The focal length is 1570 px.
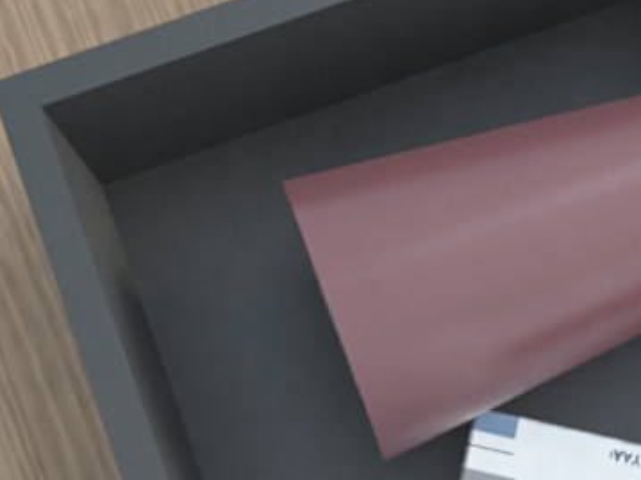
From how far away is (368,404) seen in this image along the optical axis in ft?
1.207

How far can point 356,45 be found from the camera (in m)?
0.418

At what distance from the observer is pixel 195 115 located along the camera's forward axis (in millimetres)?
427

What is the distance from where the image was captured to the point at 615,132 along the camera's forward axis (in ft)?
1.250

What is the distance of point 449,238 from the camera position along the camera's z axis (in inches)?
14.49

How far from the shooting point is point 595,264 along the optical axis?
371mm
